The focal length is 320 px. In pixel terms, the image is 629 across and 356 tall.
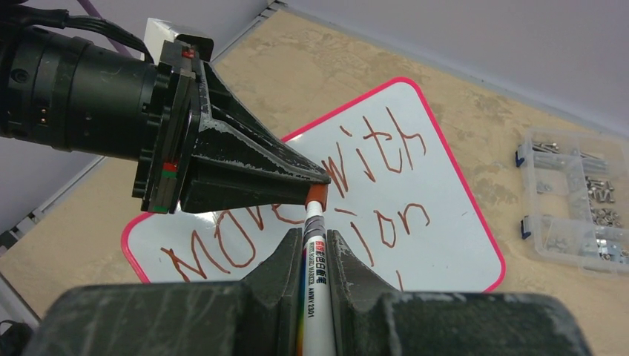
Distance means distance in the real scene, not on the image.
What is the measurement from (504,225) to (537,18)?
1.016 feet

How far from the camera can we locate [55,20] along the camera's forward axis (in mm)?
150

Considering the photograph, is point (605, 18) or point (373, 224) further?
point (605, 18)

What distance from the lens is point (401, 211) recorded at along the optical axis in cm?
36.0

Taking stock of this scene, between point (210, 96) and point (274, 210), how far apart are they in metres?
0.151

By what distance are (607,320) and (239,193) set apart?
0.472m

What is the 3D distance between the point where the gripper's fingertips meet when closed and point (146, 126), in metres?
0.096

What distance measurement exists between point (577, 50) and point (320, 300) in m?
0.583

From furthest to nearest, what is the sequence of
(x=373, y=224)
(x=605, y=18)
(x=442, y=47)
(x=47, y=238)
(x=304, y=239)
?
(x=442, y=47), (x=47, y=238), (x=605, y=18), (x=373, y=224), (x=304, y=239)

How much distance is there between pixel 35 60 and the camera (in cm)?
14.1

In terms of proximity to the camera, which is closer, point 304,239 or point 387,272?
point 304,239

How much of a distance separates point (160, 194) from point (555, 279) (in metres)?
0.475

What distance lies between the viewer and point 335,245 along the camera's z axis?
11.7cm

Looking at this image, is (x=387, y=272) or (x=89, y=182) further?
(x=89, y=182)

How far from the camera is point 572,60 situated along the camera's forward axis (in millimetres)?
485

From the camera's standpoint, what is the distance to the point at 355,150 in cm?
34.8

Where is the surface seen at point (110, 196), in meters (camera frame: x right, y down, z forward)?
(-0.346, 0.023, 0.525)

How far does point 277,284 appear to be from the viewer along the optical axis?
8.0cm

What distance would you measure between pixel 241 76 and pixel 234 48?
0.283 feet

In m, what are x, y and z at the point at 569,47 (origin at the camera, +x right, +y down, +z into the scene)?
(0.370, -0.202, 0.474)

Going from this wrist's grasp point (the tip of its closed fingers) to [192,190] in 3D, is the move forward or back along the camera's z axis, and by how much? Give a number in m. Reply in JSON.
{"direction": "forward", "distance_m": 0.020}

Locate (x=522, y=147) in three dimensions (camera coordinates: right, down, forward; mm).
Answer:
(303, -52, 479)

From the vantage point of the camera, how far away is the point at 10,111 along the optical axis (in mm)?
142

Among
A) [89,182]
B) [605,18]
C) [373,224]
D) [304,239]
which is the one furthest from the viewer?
[89,182]

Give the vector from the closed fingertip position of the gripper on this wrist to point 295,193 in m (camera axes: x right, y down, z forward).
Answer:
(-0.013, -0.020, 0.041)

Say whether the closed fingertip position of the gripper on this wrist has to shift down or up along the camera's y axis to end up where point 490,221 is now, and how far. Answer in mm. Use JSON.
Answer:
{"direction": "down", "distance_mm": 29}

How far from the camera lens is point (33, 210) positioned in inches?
21.57
